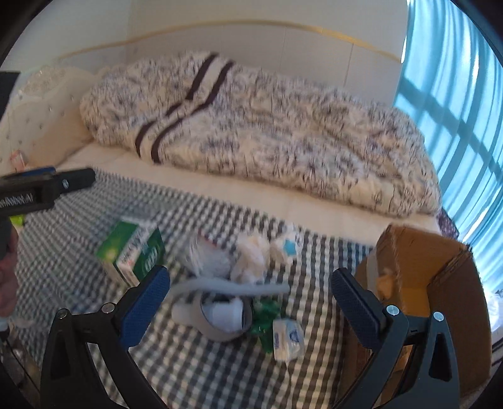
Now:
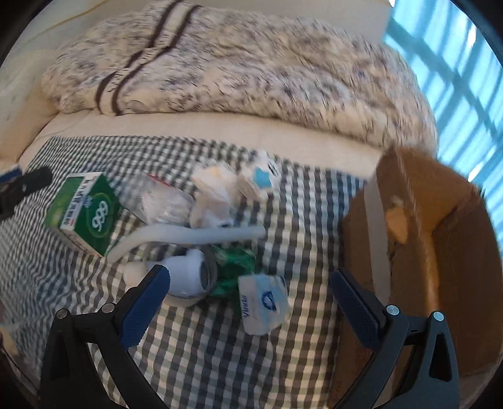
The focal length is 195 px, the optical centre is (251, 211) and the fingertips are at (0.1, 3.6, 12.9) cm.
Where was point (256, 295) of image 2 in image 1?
[285, 332]
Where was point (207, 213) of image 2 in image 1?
[246, 271]
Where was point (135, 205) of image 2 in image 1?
[180, 255]
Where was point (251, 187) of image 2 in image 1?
[281, 254]
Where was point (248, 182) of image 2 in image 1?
[279, 251]
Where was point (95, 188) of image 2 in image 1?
[151, 238]
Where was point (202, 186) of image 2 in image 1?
[245, 251]
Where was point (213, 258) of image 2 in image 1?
[250, 305]
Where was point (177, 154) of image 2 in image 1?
[217, 216]
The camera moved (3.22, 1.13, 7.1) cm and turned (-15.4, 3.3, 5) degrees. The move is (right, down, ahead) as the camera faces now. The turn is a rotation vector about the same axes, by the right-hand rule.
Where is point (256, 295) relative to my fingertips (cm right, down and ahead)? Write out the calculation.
Same point in image 1: (285, 332)
Lens distortion: too large to triangulate
Estimated depth ~ 14.5 cm
Right of the camera ~ 0.4 cm
Down from the camera ~ 6.6 cm
Offset = (right, down, depth) - fingertips = (0.4, 6.6, 14.5) - (0.1, 3.6, 12.9) = (0.3, 3.0, 1.6) cm
Between the fingers? no
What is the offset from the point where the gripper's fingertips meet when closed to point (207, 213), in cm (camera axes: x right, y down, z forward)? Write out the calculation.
Same point in image 1: (246, 271)
Lens distortion: small
With the camera's turn undone = (246, 271) rotated by (15.4, -3.3, -5) degrees = (238, 218)
Shift in x = 238 - 207 = 31 px
Pixels from centre = 238 - 251 = -13 px
Depth = (focal length * move right - pixels from centre * move ahead) / shift = (195 * 3.22 - (-13) * 7.1) / 31 = (627.9 - (-92.3)) / 31 = 720.2 / 31 = 23.2 cm
Right of the camera = (x - centre x) * depth / focal length = (207 - 251) * 23.2 / 195 = -5.2 cm
Down from the camera = (y - centre y) * depth / focal length = (213 - 211) * 23.2 / 195 = 0.2 cm
Offset = (right, down, depth) - fingertips = (-5.2, 0.2, 23.2) - (0.1, 3.6, 12.9) = (-5.3, -3.4, 10.3) cm
Between the fingers? no
